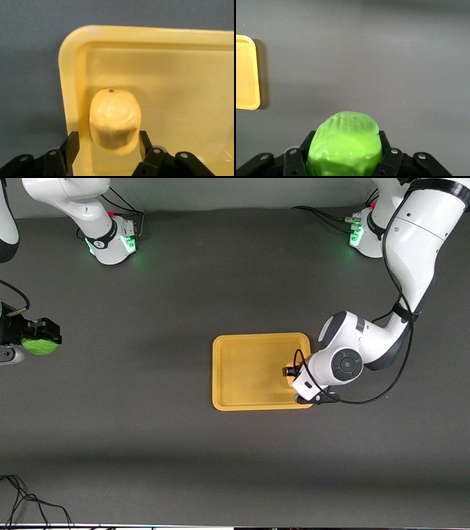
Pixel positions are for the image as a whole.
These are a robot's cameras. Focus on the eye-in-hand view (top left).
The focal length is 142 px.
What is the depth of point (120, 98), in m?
0.153
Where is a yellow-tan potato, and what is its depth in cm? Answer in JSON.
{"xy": [115, 121], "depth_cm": 14.7}
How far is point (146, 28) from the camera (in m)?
0.141
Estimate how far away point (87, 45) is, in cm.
14.9
